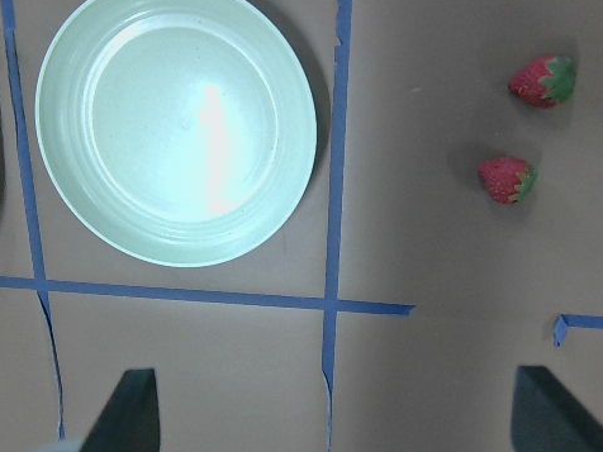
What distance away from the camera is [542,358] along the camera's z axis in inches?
17.57

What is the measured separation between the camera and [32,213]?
1.507 ft

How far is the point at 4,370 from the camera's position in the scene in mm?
510

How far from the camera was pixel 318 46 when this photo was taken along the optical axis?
397 mm

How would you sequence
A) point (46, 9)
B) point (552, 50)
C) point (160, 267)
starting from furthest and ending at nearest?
1. point (160, 267)
2. point (46, 9)
3. point (552, 50)

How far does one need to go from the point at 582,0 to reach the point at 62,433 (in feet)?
1.738

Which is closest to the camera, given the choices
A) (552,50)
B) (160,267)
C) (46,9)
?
(552,50)

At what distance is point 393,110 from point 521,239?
0.129 m

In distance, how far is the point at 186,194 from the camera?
431 mm

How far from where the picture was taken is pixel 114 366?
1.624 ft

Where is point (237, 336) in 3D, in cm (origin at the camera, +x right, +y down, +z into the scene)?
(-5.1, 8.8, 47.2)

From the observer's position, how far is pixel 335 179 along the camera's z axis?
0.423 meters

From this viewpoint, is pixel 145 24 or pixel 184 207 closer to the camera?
pixel 145 24

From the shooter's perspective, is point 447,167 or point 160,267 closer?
point 447,167

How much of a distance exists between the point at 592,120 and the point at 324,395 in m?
0.282

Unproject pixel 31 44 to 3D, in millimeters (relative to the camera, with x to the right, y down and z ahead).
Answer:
(-192, -129, 419)

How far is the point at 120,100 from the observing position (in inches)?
16.37

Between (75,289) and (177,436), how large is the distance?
0.155 m

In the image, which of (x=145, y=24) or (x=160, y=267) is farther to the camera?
(x=160, y=267)

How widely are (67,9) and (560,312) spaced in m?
0.410

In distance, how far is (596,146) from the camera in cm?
39.6

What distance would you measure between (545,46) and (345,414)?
311 mm

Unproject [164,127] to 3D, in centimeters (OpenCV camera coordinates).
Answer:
(-9.7, -7.0, 41.9)
